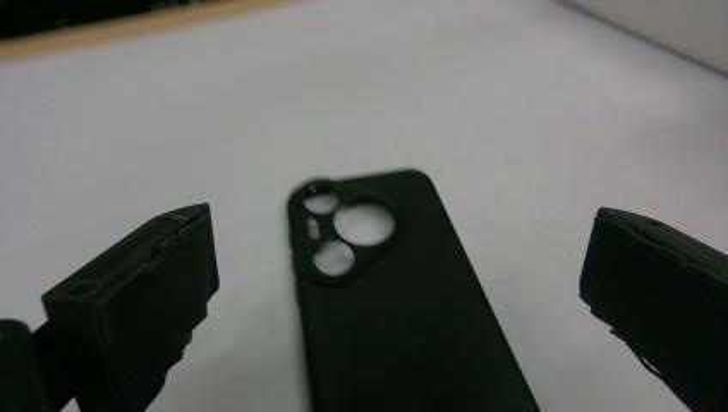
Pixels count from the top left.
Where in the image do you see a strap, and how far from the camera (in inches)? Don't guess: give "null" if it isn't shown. null
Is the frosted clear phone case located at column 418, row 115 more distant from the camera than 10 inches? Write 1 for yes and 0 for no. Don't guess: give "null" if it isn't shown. null
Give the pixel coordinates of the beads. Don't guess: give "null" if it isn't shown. null
